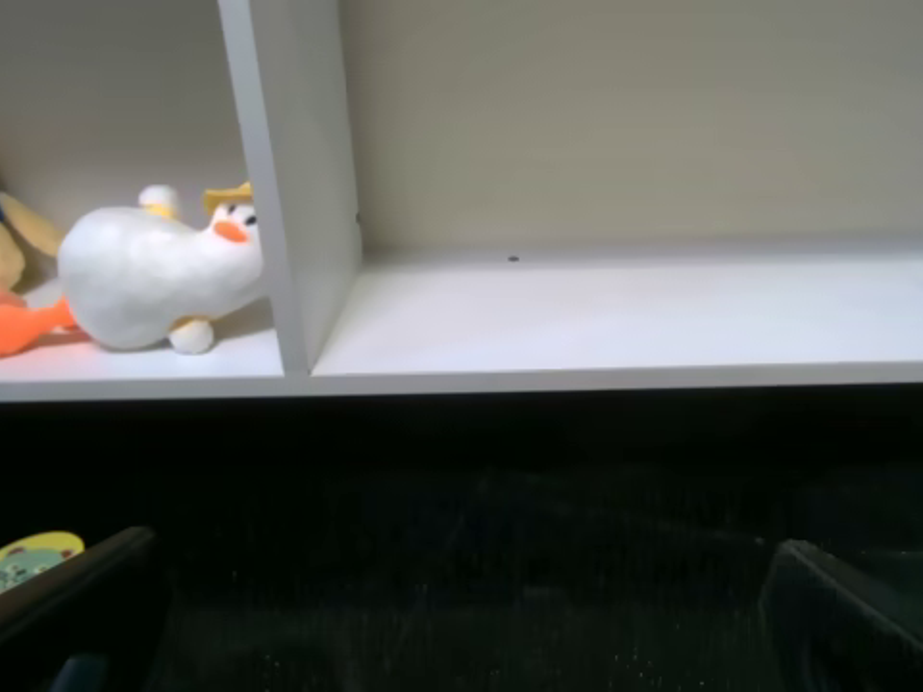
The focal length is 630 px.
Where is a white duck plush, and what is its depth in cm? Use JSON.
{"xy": [154, 275], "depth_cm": 33.1}
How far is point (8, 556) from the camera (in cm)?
32.1
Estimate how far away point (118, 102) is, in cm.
42.7
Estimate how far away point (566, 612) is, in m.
0.298
